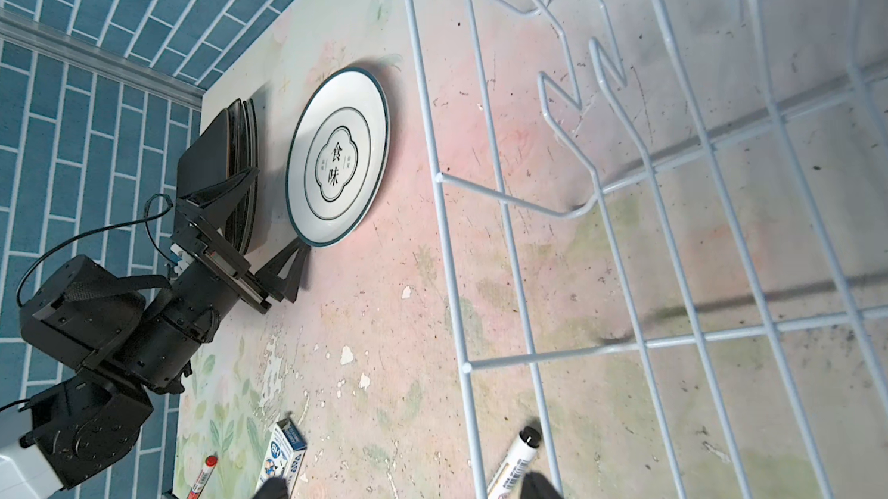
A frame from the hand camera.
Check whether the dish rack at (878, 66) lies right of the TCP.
yep

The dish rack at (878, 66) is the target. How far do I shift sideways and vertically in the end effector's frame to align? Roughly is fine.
The gripper should go 21 cm to the right and 8 cm up.

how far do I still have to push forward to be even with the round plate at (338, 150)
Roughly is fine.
Approximately 40 cm.

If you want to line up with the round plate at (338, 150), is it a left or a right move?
Left, I think.

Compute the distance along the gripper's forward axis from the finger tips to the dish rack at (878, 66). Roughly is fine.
The dish rack at (878, 66): 13 cm.

